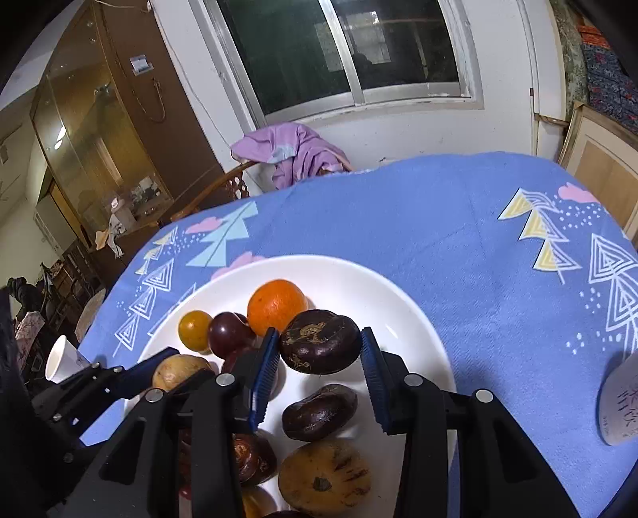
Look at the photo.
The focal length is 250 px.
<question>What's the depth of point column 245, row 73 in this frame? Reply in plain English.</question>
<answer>I'd estimate 93.7 centimeters.</answer>
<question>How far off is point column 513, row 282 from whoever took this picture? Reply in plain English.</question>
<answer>Its depth is about 16.1 centimeters.</answer>
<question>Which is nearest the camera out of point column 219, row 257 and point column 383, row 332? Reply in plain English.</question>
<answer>Point column 383, row 332 sits closer.</answer>
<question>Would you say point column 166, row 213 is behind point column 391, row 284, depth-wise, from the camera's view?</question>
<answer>Yep.</answer>
